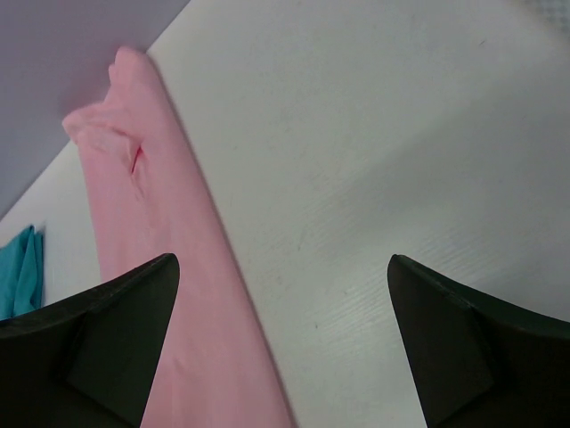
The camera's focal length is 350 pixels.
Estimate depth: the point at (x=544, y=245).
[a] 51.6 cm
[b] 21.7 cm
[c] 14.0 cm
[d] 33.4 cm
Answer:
b
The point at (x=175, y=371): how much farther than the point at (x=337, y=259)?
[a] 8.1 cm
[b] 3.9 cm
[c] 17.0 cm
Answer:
a
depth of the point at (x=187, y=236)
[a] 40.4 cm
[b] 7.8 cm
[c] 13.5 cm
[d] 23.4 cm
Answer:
a
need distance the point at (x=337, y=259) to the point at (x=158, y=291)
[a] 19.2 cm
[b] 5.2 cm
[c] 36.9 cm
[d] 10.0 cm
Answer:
a
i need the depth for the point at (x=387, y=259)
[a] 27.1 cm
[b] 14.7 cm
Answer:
a
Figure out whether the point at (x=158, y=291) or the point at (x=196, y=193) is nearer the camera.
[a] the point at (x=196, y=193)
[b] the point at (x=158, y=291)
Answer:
b
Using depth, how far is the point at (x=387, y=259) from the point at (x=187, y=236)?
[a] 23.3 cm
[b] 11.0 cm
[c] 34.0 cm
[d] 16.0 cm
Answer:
a
